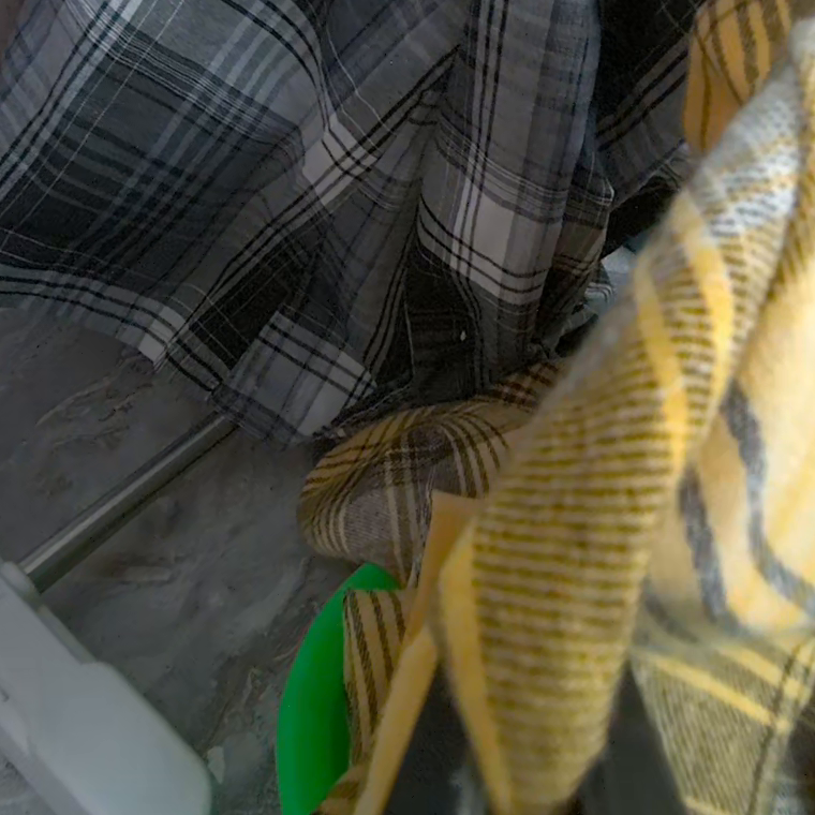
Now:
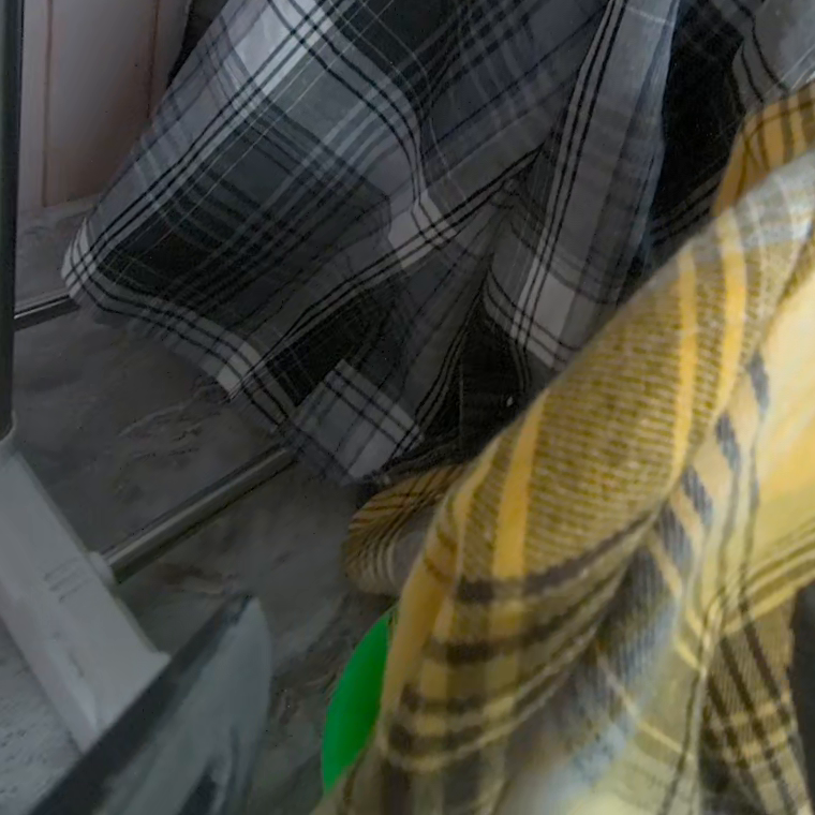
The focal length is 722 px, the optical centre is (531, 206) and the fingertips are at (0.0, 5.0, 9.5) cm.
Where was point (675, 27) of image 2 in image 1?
out of view
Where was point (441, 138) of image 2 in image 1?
[342, 51]
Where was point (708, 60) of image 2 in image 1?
out of view
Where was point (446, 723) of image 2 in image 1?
out of view
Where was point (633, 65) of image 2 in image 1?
out of view
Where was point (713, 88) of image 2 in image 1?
out of view
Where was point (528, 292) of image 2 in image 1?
[463, 217]
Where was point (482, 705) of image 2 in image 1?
out of view
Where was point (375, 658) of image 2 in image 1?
[332, 644]
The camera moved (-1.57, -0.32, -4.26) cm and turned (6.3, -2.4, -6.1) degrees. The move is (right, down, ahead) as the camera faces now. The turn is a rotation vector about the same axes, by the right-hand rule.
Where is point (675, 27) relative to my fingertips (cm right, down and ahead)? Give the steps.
Same point in image 1: out of view, so can't triangulate
Depth by eye: about 27.0 cm
Right of the camera: about 5.4 cm
Down from the camera: about -6.3 cm
Offset = (right, down, depth) - fingertips = (5.4, -6.3, 27.0) - (0.0, 5.0, 9.5) = (5.4, -11.3, 17.5) cm
Would the fingertips close on that exact spot? no
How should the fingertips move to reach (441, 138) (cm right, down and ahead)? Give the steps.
Same point in image 1: (342, 51)
Lens distortion: small
Without the rotation = (342, 51) rotated by (-6.3, 2.4, 6.1) degrees = (390, 116)
Parallax in x = 390 - 441 = -51 px
Pixels from centre = 390 - 531 = -141 px
Depth = (focal length * move right - pixels from centre * move ahead) / parallax = (722 * (-1.57) - (-141) * (-4.26)) / (-51) = (-1133.54 - 600.66) / (-51) = -1734.2 / (-51) = 34.0 cm
Right of the camera: about -4.2 cm
Down from the camera: about -3.0 cm
Offset = (right, down, depth) - fingertips = (-4.2, -3.0, 34.0) - (0.0, 5.0, 9.5) = (-4.2, -8.0, 24.5) cm
Would the fingertips close on that exact spot? no
